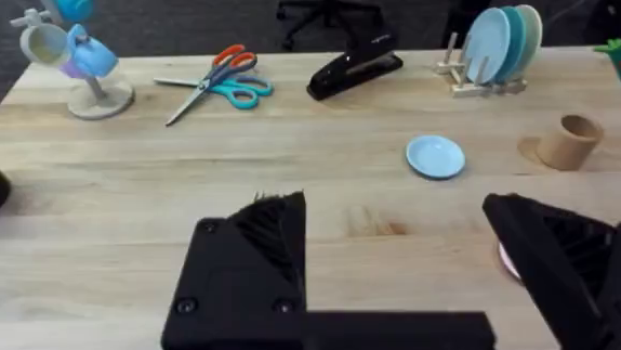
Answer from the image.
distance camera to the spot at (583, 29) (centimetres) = 238.5
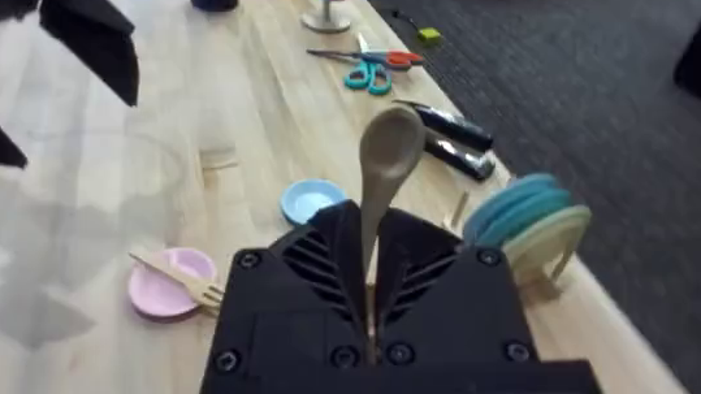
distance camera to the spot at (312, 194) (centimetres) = 58.4
